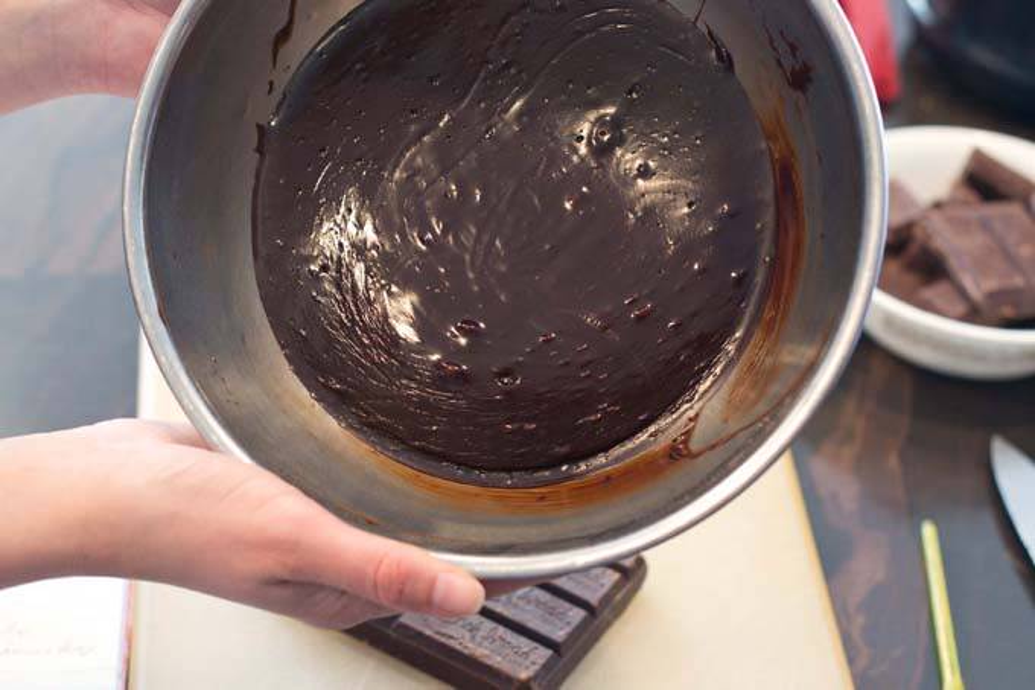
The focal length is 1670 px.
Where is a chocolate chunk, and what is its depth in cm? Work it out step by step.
Position in the image: (977, 261)
Edge pixels: (935, 210), (1025, 317)
Span in the image = sqrt((1025 - 935)^2 + (317 - 210)^2) = 140 px
Physical span: about 6.0 cm
Depth = focal length * physical span / span in the image = 1670 * 6.0 / 140 = 71.6 cm
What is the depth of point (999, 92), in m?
0.814
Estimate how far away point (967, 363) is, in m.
0.708
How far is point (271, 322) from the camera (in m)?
0.563
